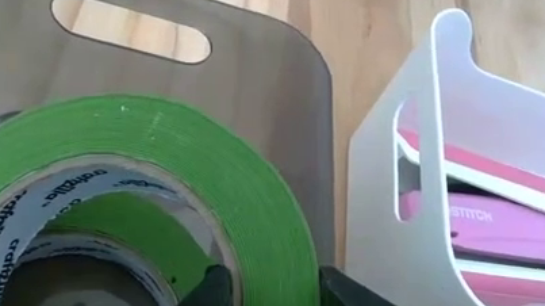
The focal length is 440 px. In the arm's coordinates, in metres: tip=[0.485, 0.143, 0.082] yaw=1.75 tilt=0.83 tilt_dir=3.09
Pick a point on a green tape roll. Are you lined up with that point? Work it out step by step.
Green tape roll: at (127, 224)
Where the gripper would land, going straight down: (278, 290)
Error right in the picture ≈ -0.039 m
Error up in the picture ≈ 0.031 m
Picture right, in the arm's axes = (cos(yaw), sin(yaw)) = (cos(1.75), sin(1.75)) = (-0.178, 0.984)
Picture up, in the arm's axes = (-sin(yaw), cos(yaw)) = (-0.984, -0.178)
Move = error right × picture right + error up × picture up = -0.039 × (-0.178, 0.984) + 0.031 × (-0.984, -0.178) = (-0.024, -0.044) m
Target = tip + move = (0.485, 0.143) + (-0.024, -0.044) = (0.461, 0.099) m
Distance to move = √((-0.024)² + (-0.044)²) = 0.050 m
Lined up (within 0.02 m)? 0.050 ≥ 0.02, so no
